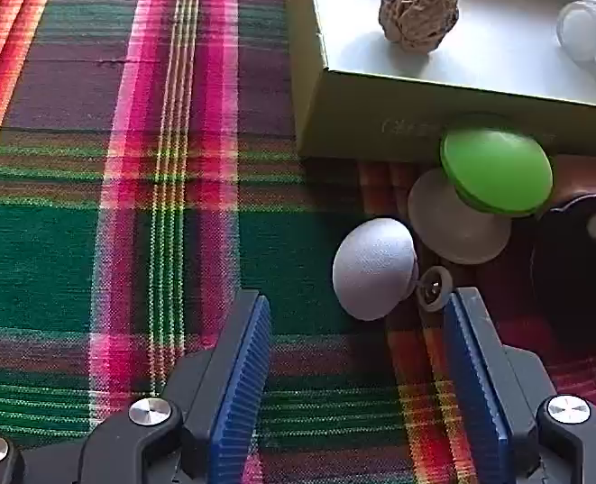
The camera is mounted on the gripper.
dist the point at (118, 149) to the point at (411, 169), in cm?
9.1 cm
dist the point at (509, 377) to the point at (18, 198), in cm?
13.2 cm
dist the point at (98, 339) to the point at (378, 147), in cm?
9.6 cm
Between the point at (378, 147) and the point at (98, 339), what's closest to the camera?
The point at (98, 339)
